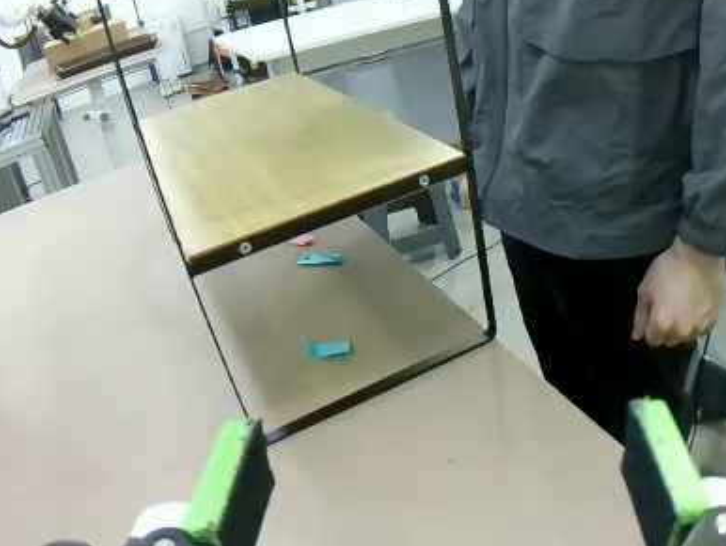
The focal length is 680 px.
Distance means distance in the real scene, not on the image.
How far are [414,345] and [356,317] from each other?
0.075 m

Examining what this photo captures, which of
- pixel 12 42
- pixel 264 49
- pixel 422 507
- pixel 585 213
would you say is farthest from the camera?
pixel 12 42

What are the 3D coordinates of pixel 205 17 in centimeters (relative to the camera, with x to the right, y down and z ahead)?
(-147.6, -231.4, 581.1)

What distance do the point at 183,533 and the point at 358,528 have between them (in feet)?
1.065

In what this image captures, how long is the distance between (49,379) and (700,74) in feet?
2.128

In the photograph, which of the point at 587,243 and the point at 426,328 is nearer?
the point at 426,328

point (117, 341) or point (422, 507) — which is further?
point (117, 341)

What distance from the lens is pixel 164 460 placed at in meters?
0.494

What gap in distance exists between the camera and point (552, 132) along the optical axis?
611 millimetres

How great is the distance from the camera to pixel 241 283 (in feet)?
2.303

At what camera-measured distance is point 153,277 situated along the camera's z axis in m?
0.756

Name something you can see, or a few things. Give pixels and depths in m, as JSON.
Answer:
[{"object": "shelf", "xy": [296, 149], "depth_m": 0.534}, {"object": "grey jacket", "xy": [644, 46], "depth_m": 0.510}]

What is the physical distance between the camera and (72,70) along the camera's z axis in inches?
85.24

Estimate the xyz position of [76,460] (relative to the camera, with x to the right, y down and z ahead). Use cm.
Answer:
(-23.6, 15.5, 50.9)

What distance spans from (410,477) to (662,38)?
0.401 m

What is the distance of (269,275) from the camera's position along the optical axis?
2.313 ft

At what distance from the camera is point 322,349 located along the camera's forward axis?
57.0cm

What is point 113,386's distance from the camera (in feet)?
1.932
